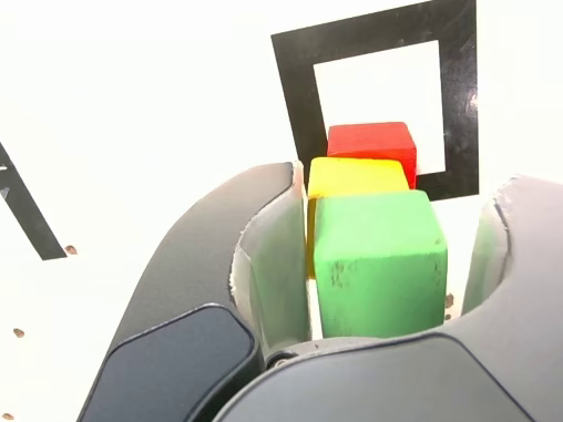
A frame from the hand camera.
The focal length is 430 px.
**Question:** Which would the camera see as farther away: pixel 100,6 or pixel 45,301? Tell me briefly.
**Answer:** Pixel 45,301.

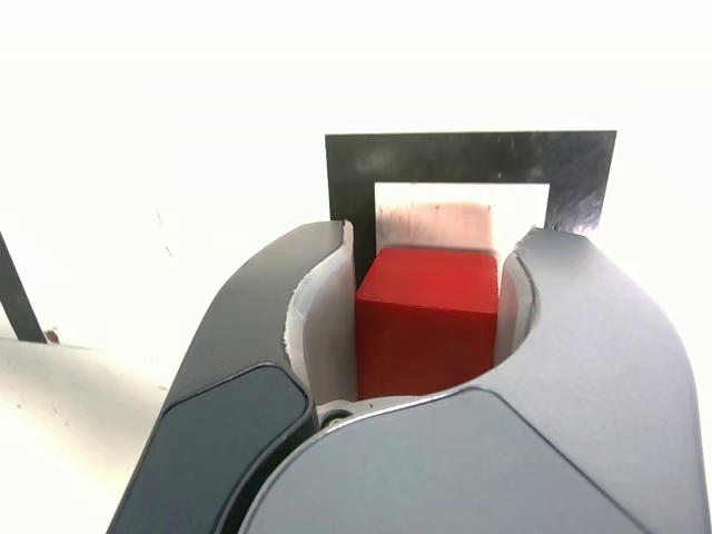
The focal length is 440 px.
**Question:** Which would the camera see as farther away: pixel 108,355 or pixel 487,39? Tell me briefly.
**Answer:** Pixel 108,355.

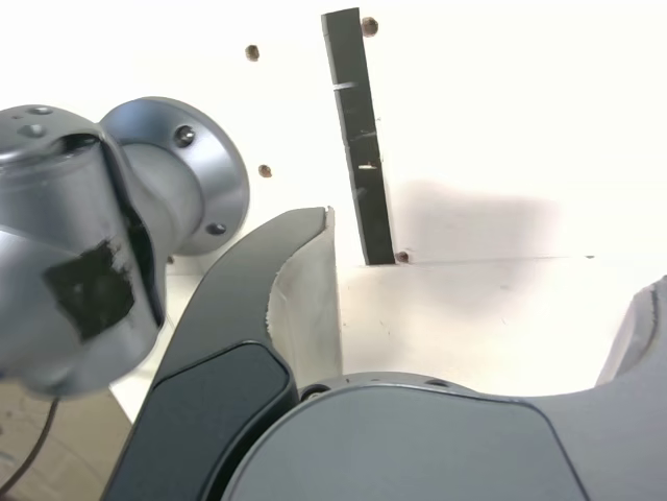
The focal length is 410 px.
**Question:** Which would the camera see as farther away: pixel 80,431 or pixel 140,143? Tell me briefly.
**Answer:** Pixel 80,431.

